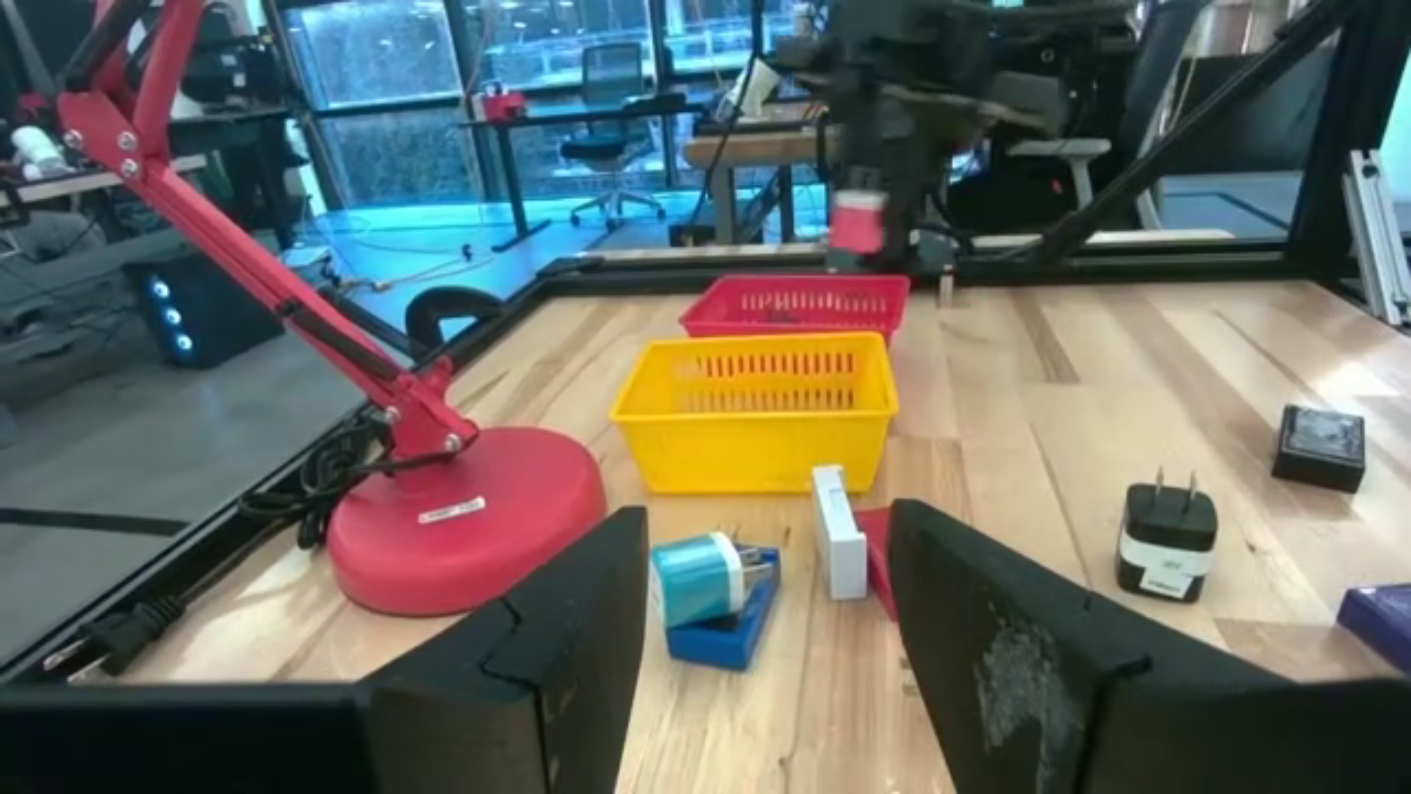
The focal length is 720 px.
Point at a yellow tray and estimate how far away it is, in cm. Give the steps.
Pixel: (728, 417)
Opposite edges: (611, 416), (896, 411)
Span in the image = sqrt((896 - 611)**2 + (416 - 411)**2) = 285 px
Real span ~ 15.3 cm
Depth = focal length * real span / span in the image = 720 * 15.3 / 285 = 38.7 cm
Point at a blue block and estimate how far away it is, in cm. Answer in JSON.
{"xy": [717, 640], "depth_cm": 29.0}
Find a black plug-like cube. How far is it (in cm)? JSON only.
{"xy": [1319, 459], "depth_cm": 35.7}
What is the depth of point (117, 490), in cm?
235.5
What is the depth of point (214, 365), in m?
3.399
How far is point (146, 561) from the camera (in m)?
0.371
